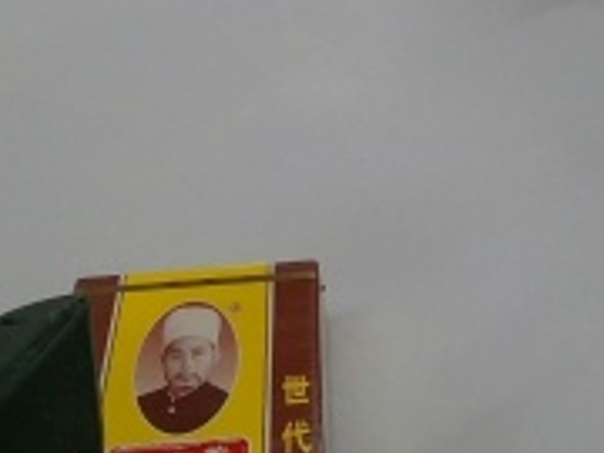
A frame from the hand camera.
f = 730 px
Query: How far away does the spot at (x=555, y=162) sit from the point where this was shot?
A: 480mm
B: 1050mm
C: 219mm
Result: C
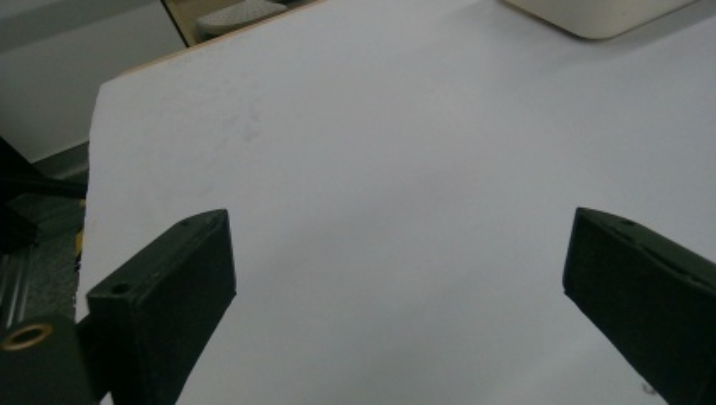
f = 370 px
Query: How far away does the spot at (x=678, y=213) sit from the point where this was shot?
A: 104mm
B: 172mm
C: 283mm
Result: B
